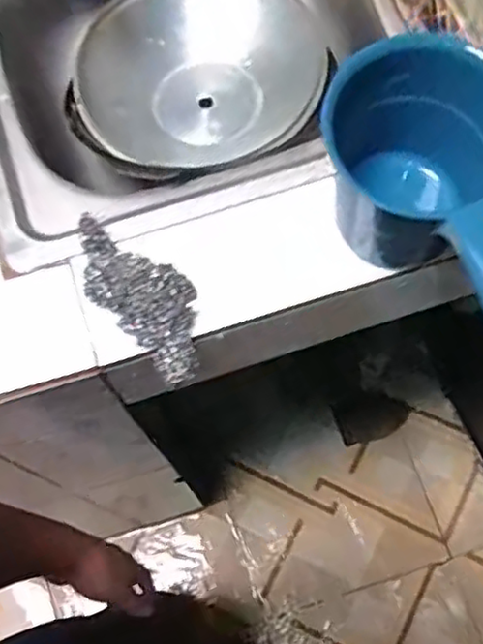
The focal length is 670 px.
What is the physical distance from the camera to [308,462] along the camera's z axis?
4.627 feet

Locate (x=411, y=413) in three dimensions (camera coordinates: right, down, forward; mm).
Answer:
(378, 208, 1455)

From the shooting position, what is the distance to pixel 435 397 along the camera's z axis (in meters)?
1.475

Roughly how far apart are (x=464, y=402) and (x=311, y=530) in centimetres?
44.5

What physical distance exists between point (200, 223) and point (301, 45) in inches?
10.35

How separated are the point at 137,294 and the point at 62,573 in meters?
0.275

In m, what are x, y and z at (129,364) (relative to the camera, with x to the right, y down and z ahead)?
(-0.093, 0.039, 0.564)

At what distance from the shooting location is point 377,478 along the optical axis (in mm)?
1408

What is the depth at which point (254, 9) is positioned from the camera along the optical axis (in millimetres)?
781

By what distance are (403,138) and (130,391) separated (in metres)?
0.317

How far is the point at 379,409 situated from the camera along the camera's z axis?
1.454 m

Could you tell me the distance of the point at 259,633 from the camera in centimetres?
128.0

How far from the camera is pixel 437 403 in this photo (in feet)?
4.829

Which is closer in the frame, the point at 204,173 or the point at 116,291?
the point at 116,291

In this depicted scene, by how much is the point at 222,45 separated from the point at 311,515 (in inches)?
37.03

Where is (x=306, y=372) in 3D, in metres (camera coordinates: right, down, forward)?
(0.141, 0.117, 1.438)

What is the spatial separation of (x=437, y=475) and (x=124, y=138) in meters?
0.992

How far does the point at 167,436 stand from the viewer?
1375mm

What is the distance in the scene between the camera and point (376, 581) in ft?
4.293
